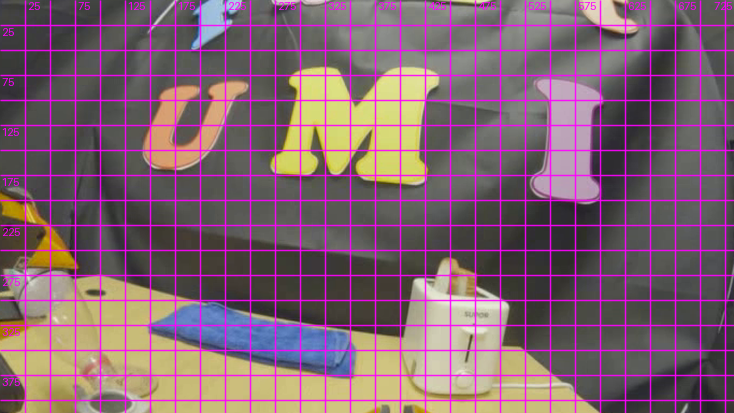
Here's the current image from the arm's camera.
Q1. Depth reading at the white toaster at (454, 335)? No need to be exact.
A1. Roughly 42 cm.

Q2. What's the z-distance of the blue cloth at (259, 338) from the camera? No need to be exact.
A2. Roughly 53 cm.

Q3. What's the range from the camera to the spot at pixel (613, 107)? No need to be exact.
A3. Roughly 60 cm.

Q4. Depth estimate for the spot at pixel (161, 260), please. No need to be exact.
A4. Roughly 81 cm.

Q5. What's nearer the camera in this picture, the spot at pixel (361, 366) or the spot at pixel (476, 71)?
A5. The spot at pixel (361, 366).

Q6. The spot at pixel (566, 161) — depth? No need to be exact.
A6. Roughly 62 cm.

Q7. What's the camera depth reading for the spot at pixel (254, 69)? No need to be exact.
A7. Roughly 88 cm.

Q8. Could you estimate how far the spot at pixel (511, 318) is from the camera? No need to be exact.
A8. Roughly 65 cm.

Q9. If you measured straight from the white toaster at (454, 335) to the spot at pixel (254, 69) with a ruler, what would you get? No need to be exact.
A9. Roughly 91 cm.

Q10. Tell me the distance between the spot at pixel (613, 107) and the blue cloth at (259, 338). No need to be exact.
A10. Roughly 90 cm.

